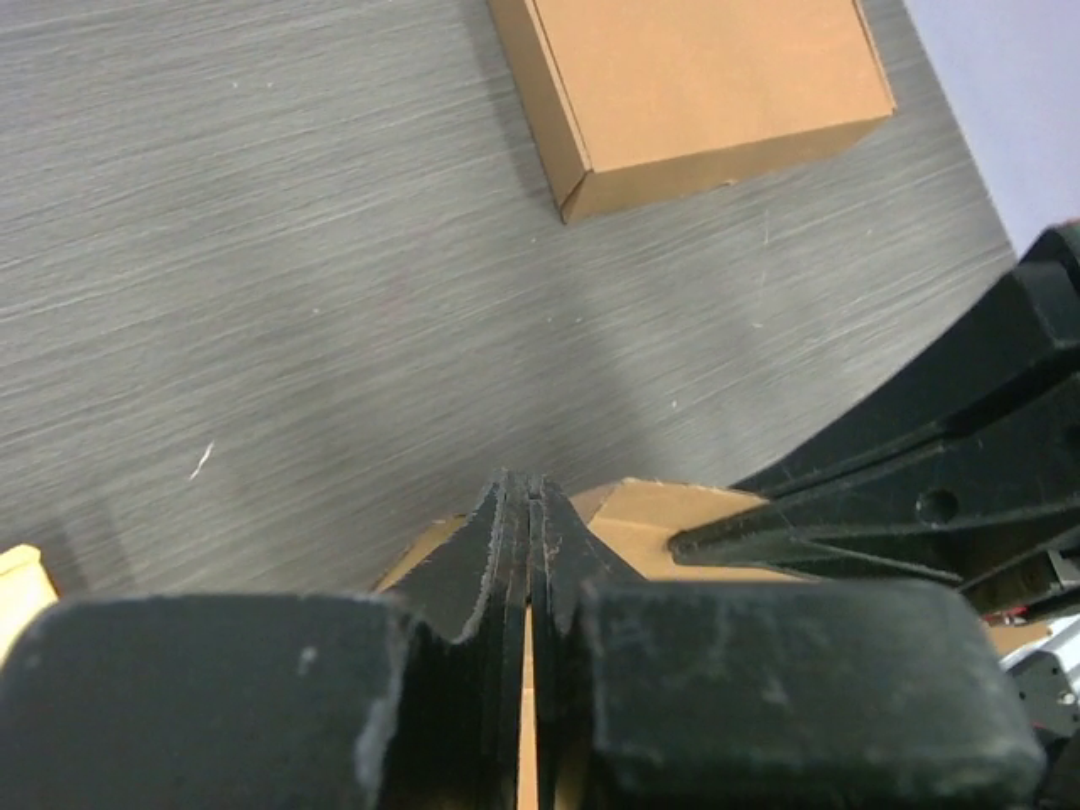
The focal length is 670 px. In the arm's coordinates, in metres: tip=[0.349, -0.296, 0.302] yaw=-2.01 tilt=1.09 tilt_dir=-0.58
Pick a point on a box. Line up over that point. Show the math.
Box: at (653, 100)
Spot straight below the gripper: (412, 523)
Gap right in the picture ≈ 0.139 m
Gap up in the picture ≈ 0.272 m
Picture right, in the arm's axes = (cos(yaw), sin(yaw)) = (cos(-2.01), sin(-2.01)) = (-0.425, -0.905)
Picture up, in the arm's axes = (-sin(yaw), cos(yaw)) = (0.905, -0.425)
Move = gap right × picture right + gap up × picture up = 0.139 × (-0.425, -0.905) + 0.272 × (0.905, -0.425) = (0.187, -0.241) m
Goal = tip + move = (0.349, -0.296) + (0.187, -0.241) = (0.536, -0.537) m
Distance to move = √(0.187² + (-0.241)²) = 0.305 m
Lined up already (within 0.02 m)? 0.305 ≥ 0.02, so no
